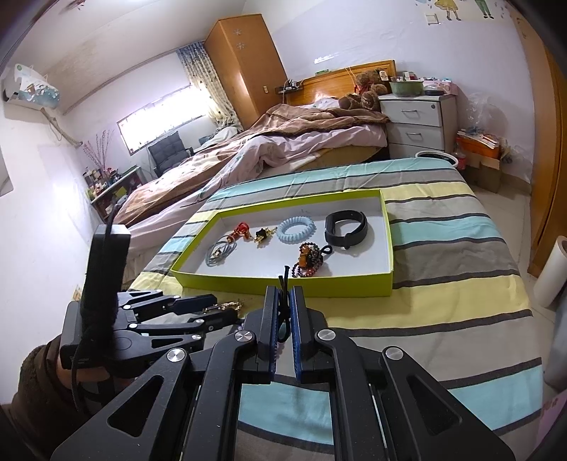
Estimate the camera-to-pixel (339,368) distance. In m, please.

0.061

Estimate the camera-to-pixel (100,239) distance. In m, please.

0.100

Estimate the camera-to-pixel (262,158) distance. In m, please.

0.888

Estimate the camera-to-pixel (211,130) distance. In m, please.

2.660

